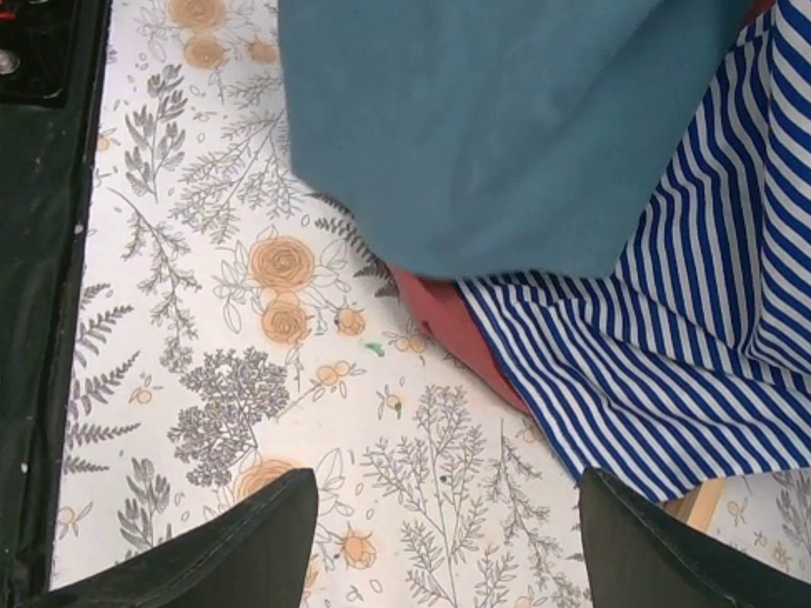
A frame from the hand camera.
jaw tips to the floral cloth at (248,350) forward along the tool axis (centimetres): 18.8
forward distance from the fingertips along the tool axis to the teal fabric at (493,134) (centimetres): 23.5
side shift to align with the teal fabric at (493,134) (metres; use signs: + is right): 0.021
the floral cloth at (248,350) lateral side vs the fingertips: left
